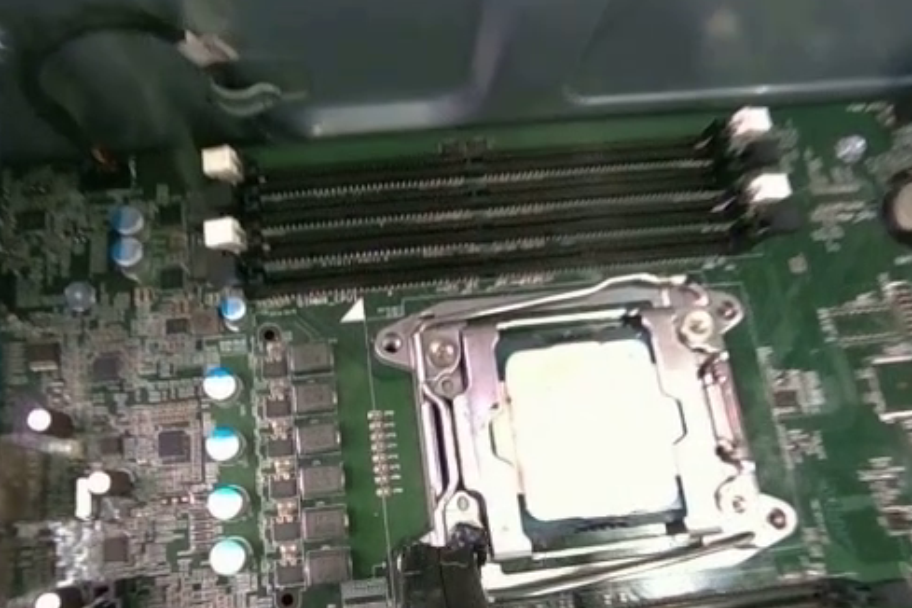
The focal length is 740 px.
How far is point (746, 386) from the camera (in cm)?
20.3
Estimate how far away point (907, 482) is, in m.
0.197
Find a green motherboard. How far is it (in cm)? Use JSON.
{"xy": [138, 392], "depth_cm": 19.3}
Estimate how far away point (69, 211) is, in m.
0.207
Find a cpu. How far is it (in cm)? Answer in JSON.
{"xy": [588, 424], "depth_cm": 18.9}
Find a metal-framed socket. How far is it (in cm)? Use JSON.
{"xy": [444, 392], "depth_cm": 19.4}
